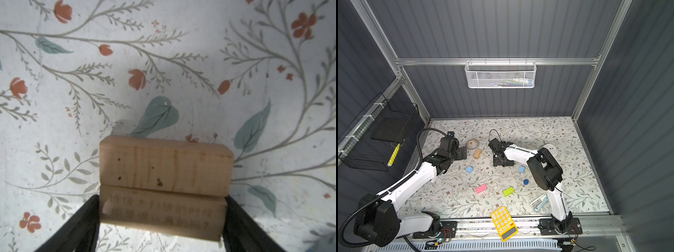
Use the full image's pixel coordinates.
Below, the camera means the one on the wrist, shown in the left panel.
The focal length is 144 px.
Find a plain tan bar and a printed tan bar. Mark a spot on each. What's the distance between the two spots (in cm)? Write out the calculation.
Plain tan bar: at (164, 166), depth: about 8.1 cm
Printed tan bar: at (161, 214), depth: about 8.4 cm
Difference in the image plane: about 2.7 cm
Depth difference = 8.4 - 8.1 = 0.3 cm
Total distance = sqrt(difference in the image plane^2 + depth difference^2) = sqrt(2.7^2 + 0.3^2) = 2.7 cm
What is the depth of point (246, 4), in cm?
7.9
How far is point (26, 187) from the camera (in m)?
0.105
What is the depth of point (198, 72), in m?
0.086
